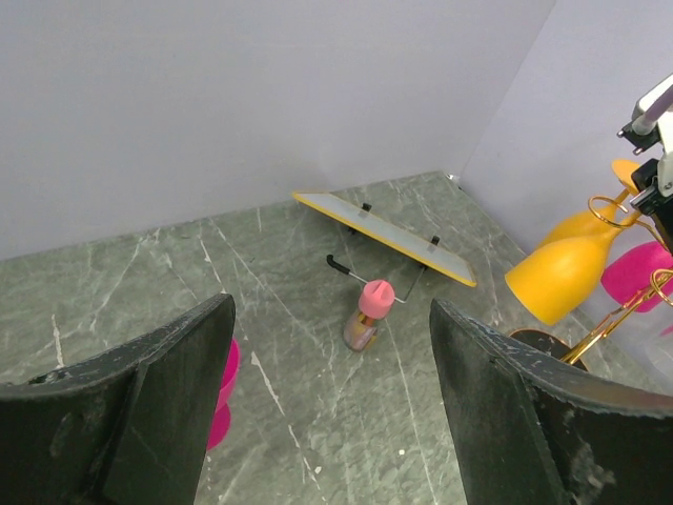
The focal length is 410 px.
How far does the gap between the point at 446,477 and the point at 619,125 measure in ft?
2.07

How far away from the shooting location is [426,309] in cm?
69.1

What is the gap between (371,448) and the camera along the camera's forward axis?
519 mm

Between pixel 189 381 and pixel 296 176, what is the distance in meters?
0.67

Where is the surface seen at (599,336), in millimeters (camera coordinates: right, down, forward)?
(334, 102, 514)

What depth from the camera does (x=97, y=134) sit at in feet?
1.70

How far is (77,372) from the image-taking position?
7.7 cm

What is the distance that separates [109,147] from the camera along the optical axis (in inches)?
21.33

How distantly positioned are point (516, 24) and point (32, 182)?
0.81m

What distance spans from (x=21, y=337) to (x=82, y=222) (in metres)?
0.18

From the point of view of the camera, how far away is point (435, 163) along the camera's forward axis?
947 millimetres

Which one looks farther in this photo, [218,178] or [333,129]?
[333,129]

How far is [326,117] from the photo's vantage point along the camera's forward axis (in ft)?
2.25

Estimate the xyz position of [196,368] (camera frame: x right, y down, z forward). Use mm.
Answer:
(-38, 31, 112)

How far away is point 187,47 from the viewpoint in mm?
496

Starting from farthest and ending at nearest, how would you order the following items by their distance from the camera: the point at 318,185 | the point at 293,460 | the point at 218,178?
1. the point at 318,185
2. the point at 218,178
3. the point at 293,460

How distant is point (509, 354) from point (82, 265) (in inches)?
25.71

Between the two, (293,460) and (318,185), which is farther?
(318,185)

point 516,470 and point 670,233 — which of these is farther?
point 670,233

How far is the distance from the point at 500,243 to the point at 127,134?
27.81 inches

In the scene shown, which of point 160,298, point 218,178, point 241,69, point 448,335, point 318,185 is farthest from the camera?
point 318,185

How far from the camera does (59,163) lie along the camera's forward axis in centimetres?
52.4

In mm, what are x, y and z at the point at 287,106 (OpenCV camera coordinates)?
(-74, -229, 634)
